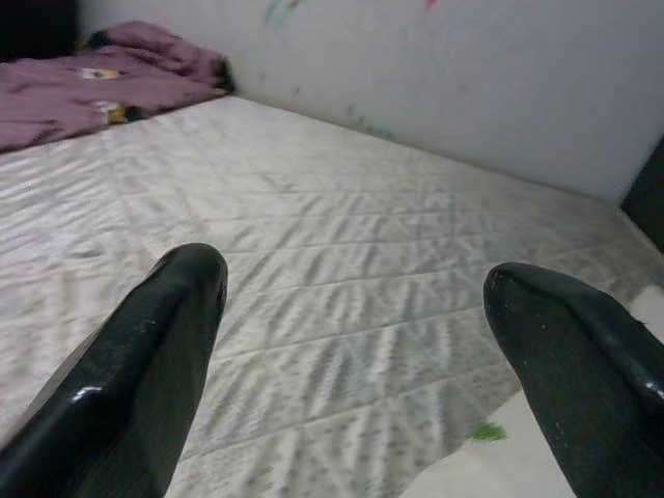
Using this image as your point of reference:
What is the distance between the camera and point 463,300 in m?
0.654

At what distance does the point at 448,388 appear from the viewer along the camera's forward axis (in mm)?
491

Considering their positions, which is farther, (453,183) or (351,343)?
(453,183)

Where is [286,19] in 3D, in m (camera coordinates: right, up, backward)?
(-0.140, 0.696, -1.277)

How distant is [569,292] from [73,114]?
107.8cm

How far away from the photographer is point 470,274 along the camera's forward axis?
727 millimetres

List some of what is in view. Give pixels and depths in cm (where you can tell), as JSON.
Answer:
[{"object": "purple blanket", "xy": [93, 87], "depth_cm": 107.3}, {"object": "pillow", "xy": [540, 463]}, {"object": "white wall", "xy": [414, 73]}]

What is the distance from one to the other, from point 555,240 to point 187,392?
997mm

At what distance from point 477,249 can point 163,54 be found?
1.146 meters

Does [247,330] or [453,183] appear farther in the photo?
[453,183]

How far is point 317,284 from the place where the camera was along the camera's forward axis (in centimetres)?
60.5

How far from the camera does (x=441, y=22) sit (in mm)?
1168

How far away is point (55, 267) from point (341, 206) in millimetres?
493

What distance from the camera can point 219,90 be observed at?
132.6 centimetres

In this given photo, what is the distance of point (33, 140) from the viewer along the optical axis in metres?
0.802

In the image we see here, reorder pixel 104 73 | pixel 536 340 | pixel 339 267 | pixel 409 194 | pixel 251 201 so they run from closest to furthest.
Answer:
pixel 536 340, pixel 339 267, pixel 251 201, pixel 409 194, pixel 104 73

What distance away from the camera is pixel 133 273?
21.48 inches

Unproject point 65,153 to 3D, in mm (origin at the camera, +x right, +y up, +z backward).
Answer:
(-509, 180, -800)
